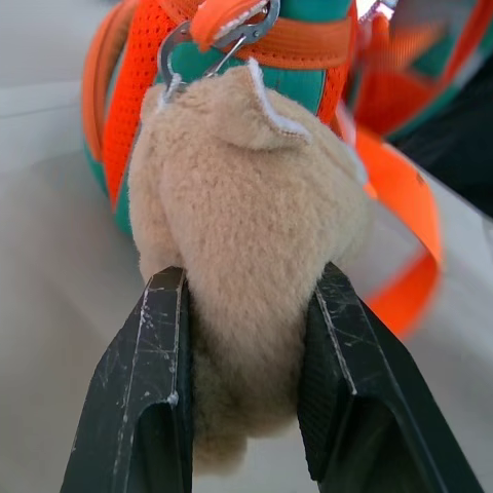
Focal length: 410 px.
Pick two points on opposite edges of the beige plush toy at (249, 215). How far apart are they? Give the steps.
True size ≈ 6.8 cm
Edges: (211, 76), (297, 384)
Size in the image = √((297 - 211)² + (384 - 76)²) = 320 px
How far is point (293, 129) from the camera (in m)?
0.081
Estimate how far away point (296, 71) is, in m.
0.117
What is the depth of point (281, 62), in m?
0.113
